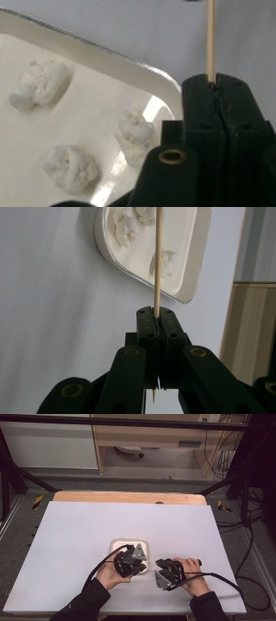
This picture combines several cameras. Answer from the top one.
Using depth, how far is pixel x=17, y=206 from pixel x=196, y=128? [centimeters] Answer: 12.8 centimeters
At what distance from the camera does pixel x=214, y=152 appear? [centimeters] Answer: 7.8 centimeters
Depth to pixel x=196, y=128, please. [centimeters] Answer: 7.9 centimeters
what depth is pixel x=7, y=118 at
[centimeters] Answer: 18.9 centimeters
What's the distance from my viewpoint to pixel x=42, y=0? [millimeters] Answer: 212 millimeters
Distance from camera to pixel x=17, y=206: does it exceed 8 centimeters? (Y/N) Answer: Y
